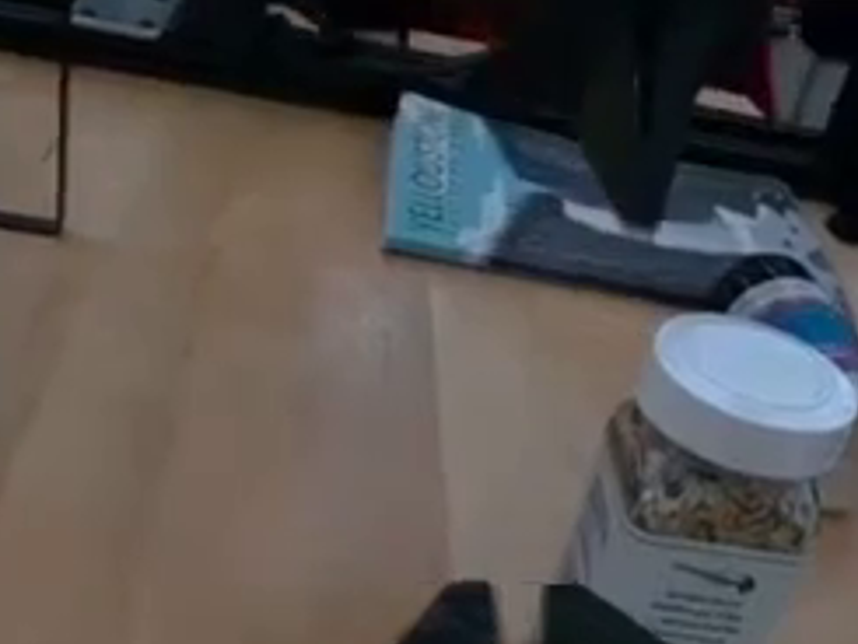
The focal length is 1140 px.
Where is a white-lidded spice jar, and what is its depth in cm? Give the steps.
Position in the image: (733, 428)
Edges: (606, 435), (815, 534)
Size in pixels = sqrt((815 - 606)^2 + (534 - 435)^2) = 231 px
True size ≈ 4.9 cm
Distance = focal length * true size / size in pixels = 1140 * 4.9 / 231 = 24.2 cm
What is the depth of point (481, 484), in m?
0.368
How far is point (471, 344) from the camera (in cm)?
44.0
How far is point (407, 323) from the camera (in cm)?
44.3
